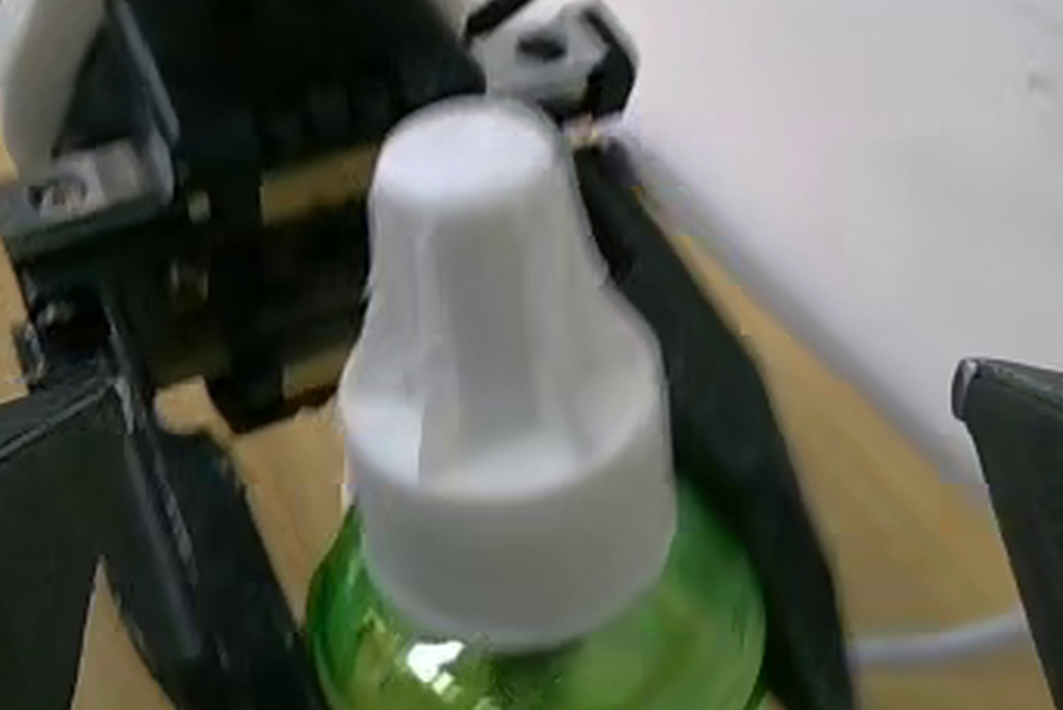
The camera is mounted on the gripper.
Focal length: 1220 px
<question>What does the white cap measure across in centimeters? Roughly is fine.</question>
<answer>3</answer>
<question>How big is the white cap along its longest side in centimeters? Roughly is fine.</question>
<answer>4</answer>
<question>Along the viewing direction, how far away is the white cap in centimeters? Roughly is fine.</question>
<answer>9</answer>
